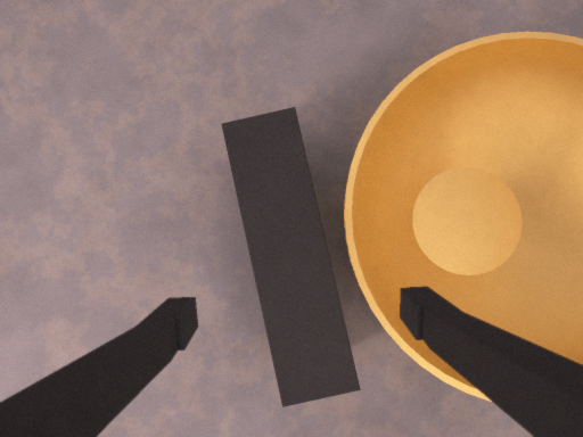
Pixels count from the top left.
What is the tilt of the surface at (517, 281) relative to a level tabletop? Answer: 32 degrees
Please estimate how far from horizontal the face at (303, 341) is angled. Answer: 0 degrees
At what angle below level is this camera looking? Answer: 86 degrees
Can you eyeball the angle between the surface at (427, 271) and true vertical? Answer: 58 degrees
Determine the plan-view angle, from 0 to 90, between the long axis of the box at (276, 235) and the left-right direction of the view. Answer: 77 degrees
